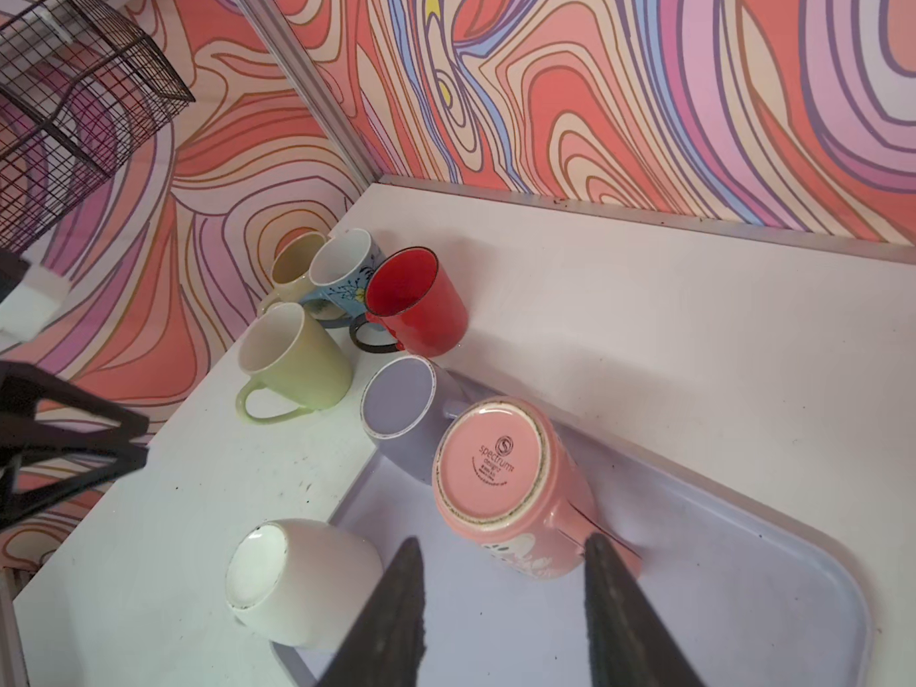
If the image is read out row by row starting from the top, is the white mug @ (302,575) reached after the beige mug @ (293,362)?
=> yes
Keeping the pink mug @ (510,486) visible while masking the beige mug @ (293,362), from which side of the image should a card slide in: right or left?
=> left
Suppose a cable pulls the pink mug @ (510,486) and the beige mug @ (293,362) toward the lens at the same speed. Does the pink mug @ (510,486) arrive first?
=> yes
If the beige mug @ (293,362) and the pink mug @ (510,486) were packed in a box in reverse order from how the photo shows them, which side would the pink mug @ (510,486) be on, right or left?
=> left
